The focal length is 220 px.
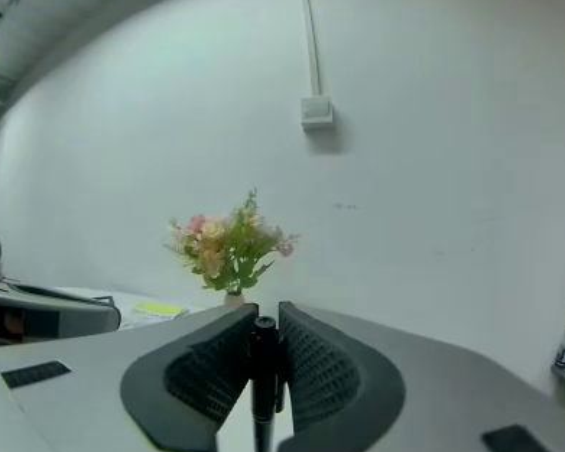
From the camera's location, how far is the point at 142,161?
72.0 centimetres

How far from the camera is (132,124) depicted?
732 millimetres

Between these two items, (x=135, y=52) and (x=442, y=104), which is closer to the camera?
(x=442, y=104)

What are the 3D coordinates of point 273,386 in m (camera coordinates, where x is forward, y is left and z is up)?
(0.100, 0.003, -0.081)

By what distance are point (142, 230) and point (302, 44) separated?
887mm

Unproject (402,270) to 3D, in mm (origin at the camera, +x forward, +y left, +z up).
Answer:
(568, -328, -128)

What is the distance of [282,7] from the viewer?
0.59m

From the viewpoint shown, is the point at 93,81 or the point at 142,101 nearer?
the point at 142,101

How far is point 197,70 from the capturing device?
26.25 inches

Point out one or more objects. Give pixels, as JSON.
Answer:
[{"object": "black marker", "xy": [260, 403]}]

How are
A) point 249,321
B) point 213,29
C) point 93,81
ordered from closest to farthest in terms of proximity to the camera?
point 249,321, point 213,29, point 93,81

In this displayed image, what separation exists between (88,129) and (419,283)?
151.8cm

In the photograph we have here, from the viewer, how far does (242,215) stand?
39.8cm

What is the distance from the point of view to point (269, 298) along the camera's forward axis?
63.9 centimetres

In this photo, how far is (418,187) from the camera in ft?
1.81

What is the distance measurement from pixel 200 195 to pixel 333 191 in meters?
0.42

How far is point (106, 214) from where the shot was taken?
0.77 m

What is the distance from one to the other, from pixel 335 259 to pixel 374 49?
26.53 inches
